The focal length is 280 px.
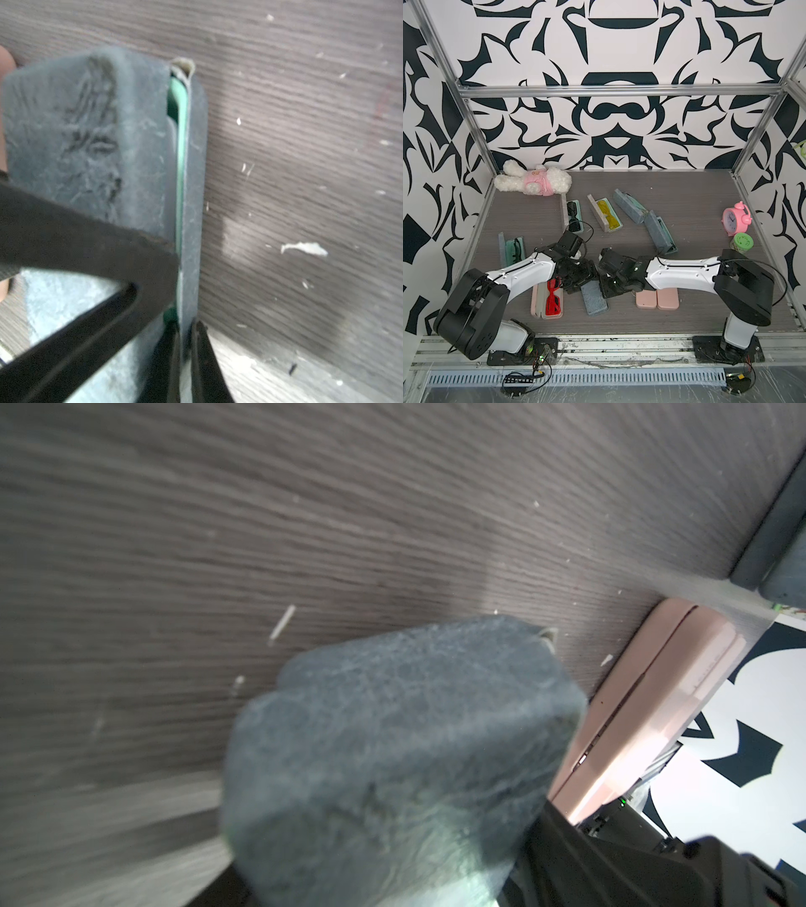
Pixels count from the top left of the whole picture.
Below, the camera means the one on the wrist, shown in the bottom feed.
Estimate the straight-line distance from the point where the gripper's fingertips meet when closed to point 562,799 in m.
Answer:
0.155

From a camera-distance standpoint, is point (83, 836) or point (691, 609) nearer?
point (83, 836)

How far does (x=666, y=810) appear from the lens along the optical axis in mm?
596

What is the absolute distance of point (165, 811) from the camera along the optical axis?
0.234 feet

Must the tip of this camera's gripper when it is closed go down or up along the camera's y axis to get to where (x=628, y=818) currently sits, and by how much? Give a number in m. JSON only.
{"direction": "down", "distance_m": 0.162}

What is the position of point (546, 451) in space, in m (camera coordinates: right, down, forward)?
(0.037, -0.049, 0.075)

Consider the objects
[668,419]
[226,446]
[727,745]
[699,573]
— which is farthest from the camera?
[727,745]

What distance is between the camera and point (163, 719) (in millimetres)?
61

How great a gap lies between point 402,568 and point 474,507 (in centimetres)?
2.4

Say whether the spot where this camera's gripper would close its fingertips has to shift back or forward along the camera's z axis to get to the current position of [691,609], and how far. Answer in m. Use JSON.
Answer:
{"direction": "forward", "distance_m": 0.060}

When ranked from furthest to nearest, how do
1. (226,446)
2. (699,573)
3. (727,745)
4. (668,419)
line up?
1. (727,745)
2. (699,573)
3. (668,419)
4. (226,446)

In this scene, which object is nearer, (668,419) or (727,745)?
(668,419)

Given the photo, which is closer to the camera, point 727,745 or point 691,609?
point 691,609

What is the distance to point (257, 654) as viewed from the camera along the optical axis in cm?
6.4

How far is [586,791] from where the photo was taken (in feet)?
0.617

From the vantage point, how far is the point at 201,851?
0.274 ft

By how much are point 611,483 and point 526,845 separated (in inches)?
4.25

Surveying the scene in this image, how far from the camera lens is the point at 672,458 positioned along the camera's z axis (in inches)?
4.10

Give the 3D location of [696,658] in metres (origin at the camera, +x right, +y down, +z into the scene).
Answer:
(0.156, 0.005, 0.152)

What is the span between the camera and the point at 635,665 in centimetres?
17.0

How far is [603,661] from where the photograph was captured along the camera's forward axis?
166mm

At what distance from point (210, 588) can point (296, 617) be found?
17 millimetres

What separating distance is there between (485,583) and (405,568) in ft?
0.097

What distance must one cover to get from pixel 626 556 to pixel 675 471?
0.032 metres

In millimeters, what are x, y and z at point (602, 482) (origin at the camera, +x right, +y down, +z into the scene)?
(63, -50, 91)

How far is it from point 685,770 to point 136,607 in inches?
33.05

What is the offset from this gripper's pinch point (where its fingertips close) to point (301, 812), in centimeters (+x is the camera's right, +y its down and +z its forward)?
(-1.8, -2.5, -4.9)
